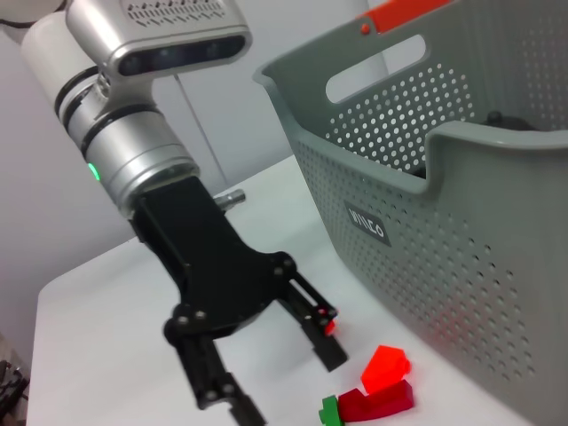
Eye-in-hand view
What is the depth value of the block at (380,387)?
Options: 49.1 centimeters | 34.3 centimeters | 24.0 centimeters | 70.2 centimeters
34.3 centimeters
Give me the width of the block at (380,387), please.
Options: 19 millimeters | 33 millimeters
33 millimeters
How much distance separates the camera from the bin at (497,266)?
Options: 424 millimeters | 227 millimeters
227 millimeters
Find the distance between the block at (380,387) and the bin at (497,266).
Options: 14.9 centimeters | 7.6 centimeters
14.9 centimeters
